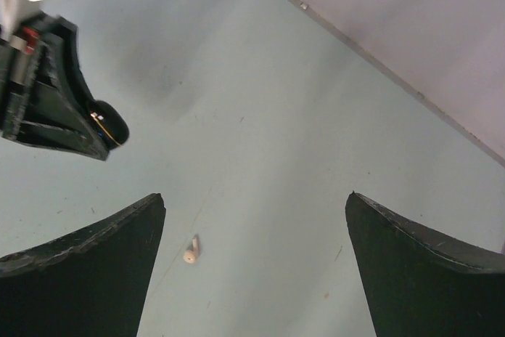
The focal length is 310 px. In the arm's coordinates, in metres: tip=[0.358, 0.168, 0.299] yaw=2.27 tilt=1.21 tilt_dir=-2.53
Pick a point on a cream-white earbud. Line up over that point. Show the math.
Cream-white earbud: pixel (190, 256)
Where the gripper would land: (206, 240)
Offset right in the image ≈ -0.020 m
Offset up in the image ≈ -0.019 m
Image right, in the arm's axes = (cos(yaw), sin(yaw)) = (cos(2.27), sin(2.27)) = (-0.644, 0.765)
Image up, in the arm's axes = (-sin(yaw), cos(yaw)) = (-0.765, -0.644)
Move = offset right × image right + offset up × image up = -0.020 × (-0.644, 0.765) + (-0.019) × (-0.765, -0.644) = (0.027, -0.003) m
Goal = tip + move = (0.358, 0.168) + (0.027, -0.003) = (0.385, 0.165) m
Length of the move = √(0.027² + (-0.003)²) = 0.027 m
Lined up to begin with (within 0.02 m)? 0.027 ≥ 0.02, so no
